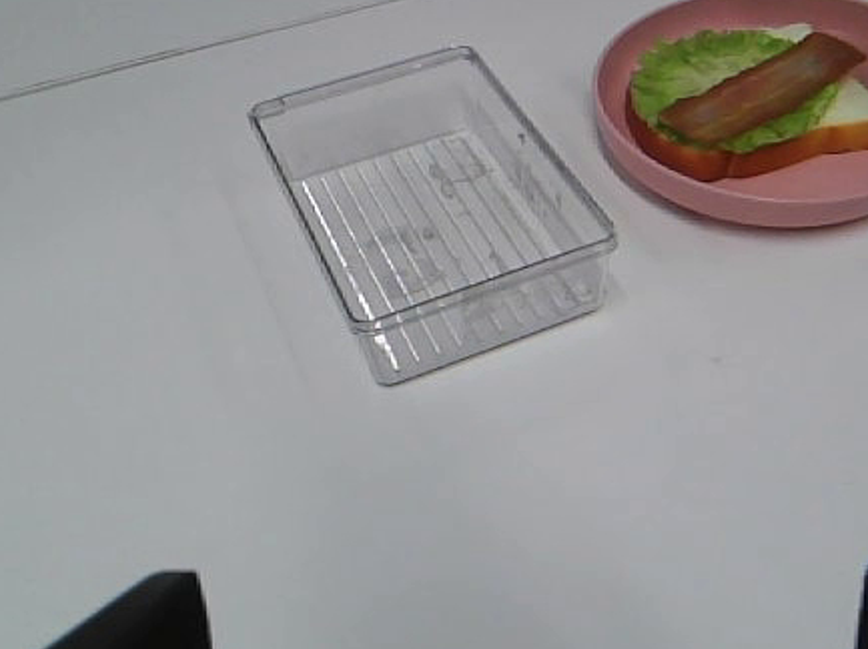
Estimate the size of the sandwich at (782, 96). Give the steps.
Actual span ≈ 13.7 cm
Endpoints: (629, 115), (866, 86)
Span in the image = sqrt((866 - 629)^2 + (115 - 86)^2) = 239 px
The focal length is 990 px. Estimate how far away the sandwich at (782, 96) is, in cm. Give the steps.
Depth = focal length * actual span / span in the image = 990 * 13.7 / 239 = 56.7 cm
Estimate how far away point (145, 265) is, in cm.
53.3
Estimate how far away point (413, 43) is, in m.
0.669
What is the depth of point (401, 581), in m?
0.403
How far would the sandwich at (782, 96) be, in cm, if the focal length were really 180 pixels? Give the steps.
Depth = focal length * actual span / span in the image = 180 * 13.7 / 239 = 10.3 cm
